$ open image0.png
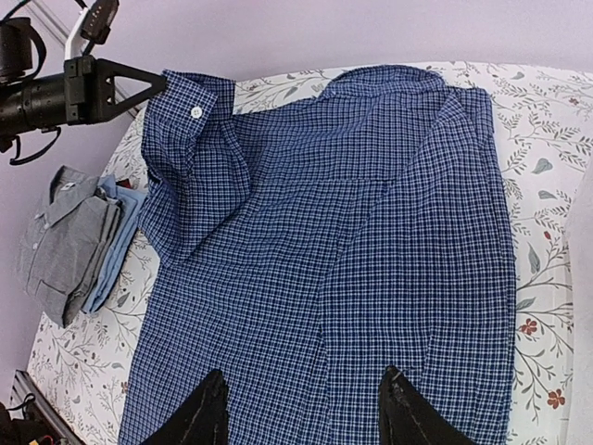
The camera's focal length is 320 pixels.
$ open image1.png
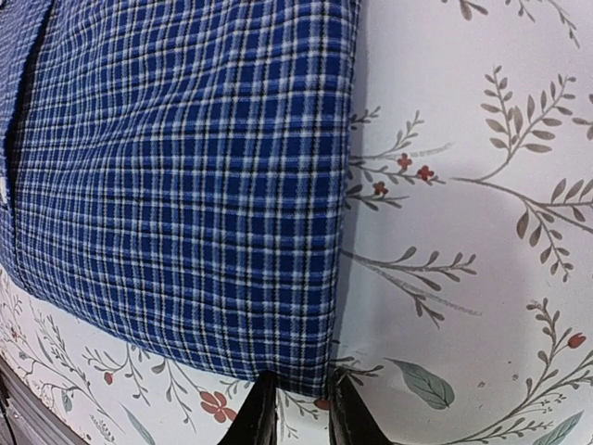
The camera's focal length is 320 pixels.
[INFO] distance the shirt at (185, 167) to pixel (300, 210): 0.038m
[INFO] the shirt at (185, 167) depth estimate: 0.091m
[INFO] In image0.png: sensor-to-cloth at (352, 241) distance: 0.315m
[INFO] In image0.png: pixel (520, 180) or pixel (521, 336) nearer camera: Pixel (521, 336)
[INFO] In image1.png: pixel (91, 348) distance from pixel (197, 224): 0.121m
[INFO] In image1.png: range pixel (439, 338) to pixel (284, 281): 0.049m
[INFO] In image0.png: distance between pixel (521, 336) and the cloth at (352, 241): 0.193m
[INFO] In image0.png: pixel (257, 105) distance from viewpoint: 0.517m
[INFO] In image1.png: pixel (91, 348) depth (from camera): 0.141m
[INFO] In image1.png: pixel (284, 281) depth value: 0.088m
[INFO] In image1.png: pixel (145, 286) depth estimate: 0.097m
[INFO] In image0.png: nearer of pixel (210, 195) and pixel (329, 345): Pixel (329, 345)
